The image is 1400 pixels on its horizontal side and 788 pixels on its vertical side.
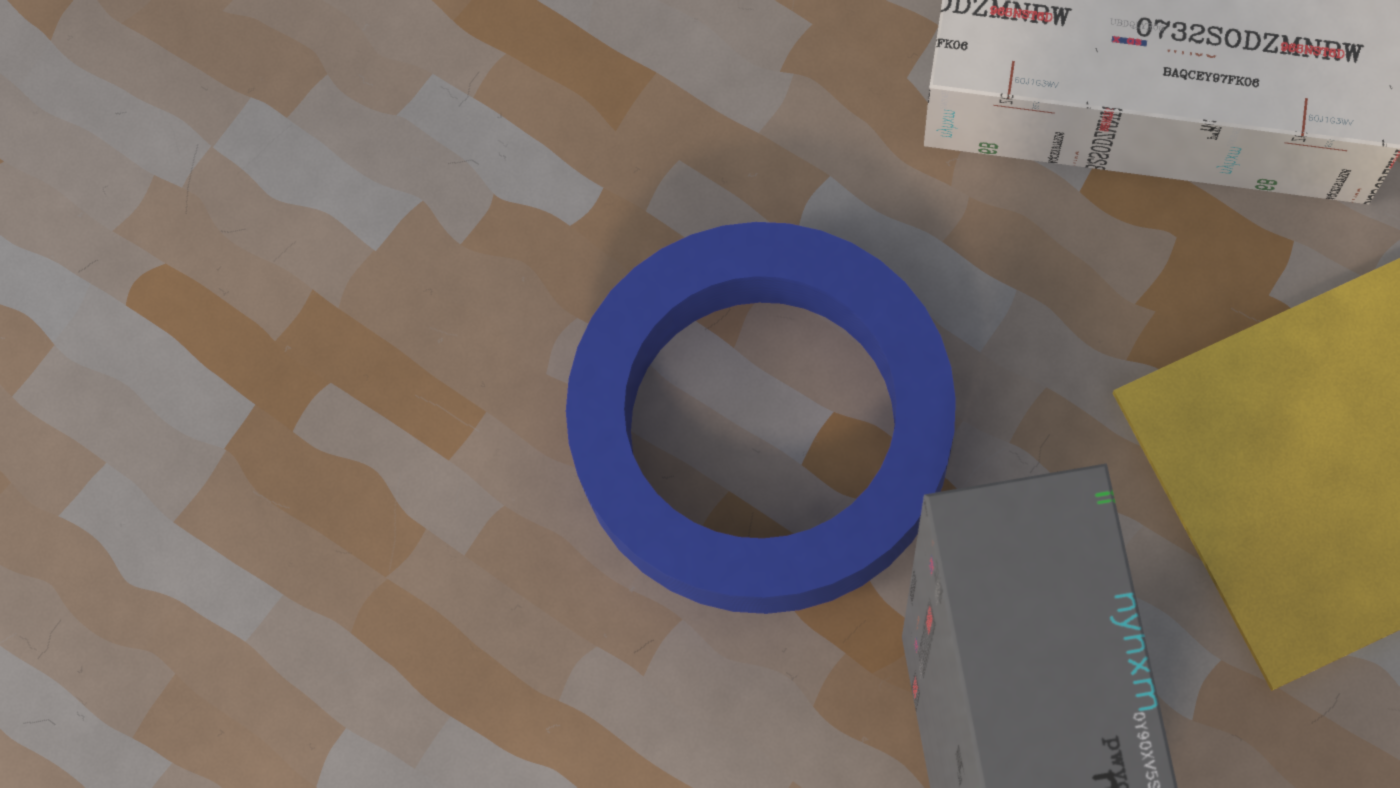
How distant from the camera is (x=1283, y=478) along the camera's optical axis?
2.227ft

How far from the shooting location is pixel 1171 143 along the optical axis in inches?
26.89

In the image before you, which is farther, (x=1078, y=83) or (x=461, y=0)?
(x=461, y=0)

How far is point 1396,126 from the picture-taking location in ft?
2.172

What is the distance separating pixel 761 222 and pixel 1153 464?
131mm

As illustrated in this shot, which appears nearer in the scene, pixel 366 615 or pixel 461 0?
pixel 366 615

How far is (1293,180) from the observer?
2.279ft

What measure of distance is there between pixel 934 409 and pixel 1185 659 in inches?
3.88

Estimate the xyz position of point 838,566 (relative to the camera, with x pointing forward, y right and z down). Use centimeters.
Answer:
(65.8, 3.8, 4.7)

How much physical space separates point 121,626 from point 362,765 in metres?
0.082

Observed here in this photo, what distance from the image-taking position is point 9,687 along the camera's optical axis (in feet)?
2.248

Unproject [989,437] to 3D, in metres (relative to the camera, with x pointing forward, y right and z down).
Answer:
(0.690, 0.083, 0.012)

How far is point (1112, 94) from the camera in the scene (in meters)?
0.669

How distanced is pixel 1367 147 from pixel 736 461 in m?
0.196

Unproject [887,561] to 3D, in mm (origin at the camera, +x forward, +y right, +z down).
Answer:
(672, 52, 47)

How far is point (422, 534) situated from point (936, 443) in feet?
0.491

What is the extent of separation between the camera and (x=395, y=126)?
2.384 feet

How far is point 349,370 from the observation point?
70.6 cm

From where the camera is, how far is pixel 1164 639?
26.44 inches
